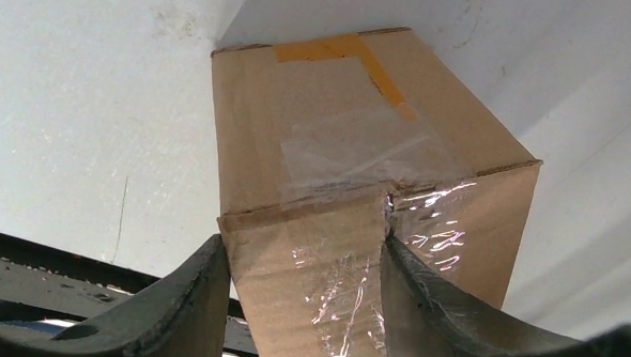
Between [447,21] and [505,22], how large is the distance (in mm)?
33

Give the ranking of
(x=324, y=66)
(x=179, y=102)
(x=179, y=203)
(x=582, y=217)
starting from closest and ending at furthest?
(x=324, y=66) < (x=179, y=102) < (x=179, y=203) < (x=582, y=217)

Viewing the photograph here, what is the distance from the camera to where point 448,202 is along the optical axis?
0.14 meters

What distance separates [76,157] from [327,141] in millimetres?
153

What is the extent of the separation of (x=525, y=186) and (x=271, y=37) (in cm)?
13.3

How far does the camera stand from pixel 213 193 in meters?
0.28

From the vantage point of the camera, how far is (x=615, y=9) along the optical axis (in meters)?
0.25

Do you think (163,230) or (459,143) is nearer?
(459,143)

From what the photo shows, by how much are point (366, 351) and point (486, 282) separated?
5.1 centimetres

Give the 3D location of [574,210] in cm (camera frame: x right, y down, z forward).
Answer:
(20.7, 2.5, 36.5)

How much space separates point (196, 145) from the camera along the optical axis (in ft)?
0.82

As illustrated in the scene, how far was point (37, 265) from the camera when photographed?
0.930 ft

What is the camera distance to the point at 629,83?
286 mm

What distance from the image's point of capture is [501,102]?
0.28m

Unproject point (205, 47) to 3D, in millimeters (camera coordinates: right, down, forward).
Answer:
(-51, -61, 215)

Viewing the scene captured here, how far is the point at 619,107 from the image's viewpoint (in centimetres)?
29.9

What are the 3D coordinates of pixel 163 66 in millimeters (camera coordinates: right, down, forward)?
(-72, -52, 216)

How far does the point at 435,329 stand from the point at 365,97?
117 mm

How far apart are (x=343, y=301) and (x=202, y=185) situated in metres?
0.14

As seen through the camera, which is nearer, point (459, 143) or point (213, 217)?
point (459, 143)

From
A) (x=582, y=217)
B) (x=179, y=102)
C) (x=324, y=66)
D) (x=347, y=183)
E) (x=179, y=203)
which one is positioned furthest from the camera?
(x=582, y=217)

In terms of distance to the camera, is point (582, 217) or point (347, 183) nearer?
point (347, 183)

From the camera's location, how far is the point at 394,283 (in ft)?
0.37
